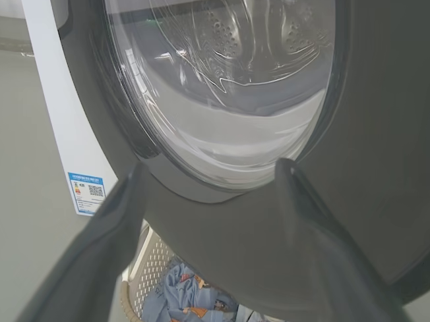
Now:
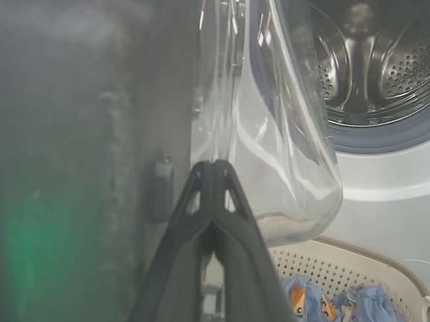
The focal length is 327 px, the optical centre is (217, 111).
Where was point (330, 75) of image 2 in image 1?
[233, 33]
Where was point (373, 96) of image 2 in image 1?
[277, 52]
